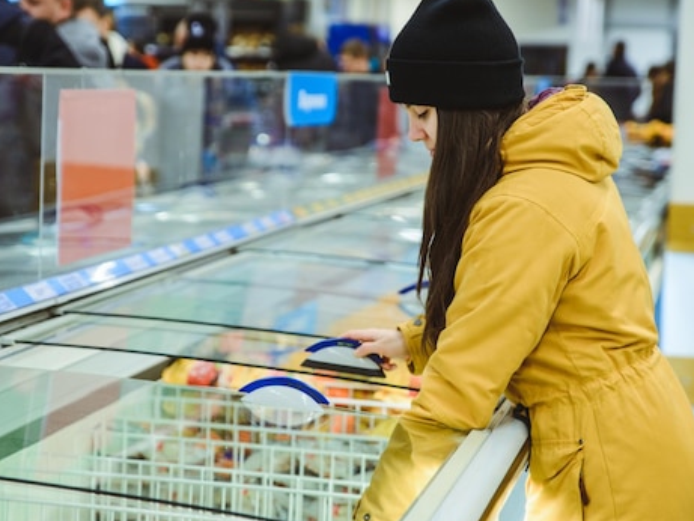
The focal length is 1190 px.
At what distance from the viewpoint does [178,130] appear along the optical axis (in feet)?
14.4

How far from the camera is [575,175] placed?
6.26ft

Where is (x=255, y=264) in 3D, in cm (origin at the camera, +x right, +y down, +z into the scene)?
(-30, 1, 382)

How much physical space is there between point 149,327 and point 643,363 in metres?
1.30

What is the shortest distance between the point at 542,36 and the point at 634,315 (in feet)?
30.7

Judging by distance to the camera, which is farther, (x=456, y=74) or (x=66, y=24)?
(x=66, y=24)

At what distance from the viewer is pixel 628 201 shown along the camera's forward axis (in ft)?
17.7

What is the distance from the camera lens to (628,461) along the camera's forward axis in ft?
6.25

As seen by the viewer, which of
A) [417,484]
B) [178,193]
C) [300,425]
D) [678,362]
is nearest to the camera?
[417,484]

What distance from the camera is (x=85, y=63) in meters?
5.04

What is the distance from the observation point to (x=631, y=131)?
25.7ft

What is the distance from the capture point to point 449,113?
1.93m

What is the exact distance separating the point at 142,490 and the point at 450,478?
2.96 ft

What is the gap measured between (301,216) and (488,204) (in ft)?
9.92

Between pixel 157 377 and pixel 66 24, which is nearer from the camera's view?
pixel 157 377

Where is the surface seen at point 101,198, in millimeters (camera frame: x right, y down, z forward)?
(-682, -174, 3295)

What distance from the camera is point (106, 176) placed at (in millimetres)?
3328

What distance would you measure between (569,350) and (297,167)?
3.49 m

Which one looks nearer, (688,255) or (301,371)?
(301,371)

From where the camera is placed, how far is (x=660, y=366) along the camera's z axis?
2009 mm

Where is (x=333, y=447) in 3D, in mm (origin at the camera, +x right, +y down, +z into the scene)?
(-26, 359, 2283)

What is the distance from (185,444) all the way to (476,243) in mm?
849

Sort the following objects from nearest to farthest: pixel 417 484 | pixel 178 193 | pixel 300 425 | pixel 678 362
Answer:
1. pixel 417 484
2. pixel 300 425
3. pixel 178 193
4. pixel 678 362
